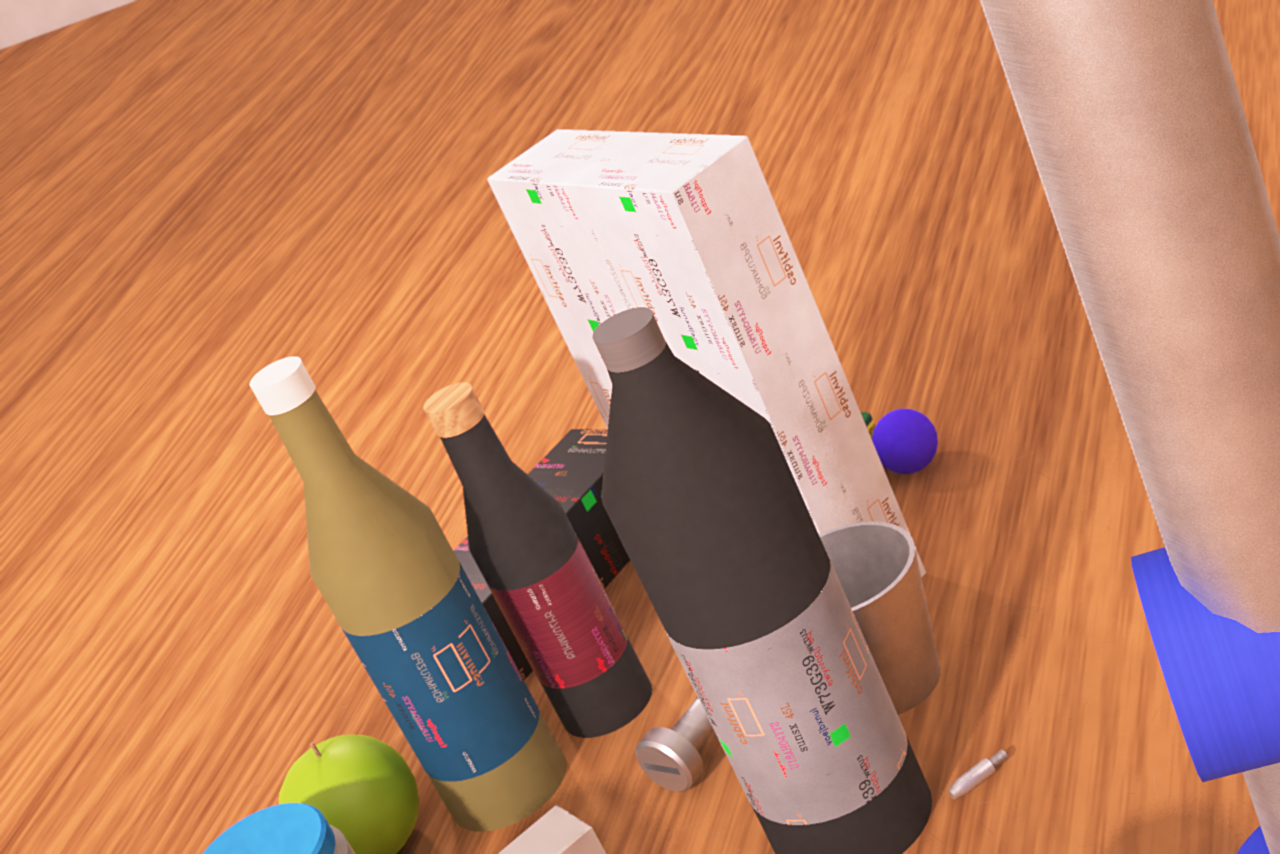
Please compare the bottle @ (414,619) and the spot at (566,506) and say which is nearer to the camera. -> Of the bottle @ (414,619) and the spot at (566,506), the lower depth value goes to the bottle @ (414,619).
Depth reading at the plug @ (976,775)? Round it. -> The plug @ (976,775) is at a depth of 101 centimetres.
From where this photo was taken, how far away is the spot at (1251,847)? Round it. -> Measured from the camera, the spot at (1251,847) is 86 centimetres away.
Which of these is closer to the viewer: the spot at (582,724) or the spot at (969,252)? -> Of the spot at (969,252) and the spot at (582,724), the one nearer the lens is the spot at (582,724).
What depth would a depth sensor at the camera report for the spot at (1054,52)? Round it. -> From where the picture was taken, the spot at (1054,52) is about 63 centimetres away.
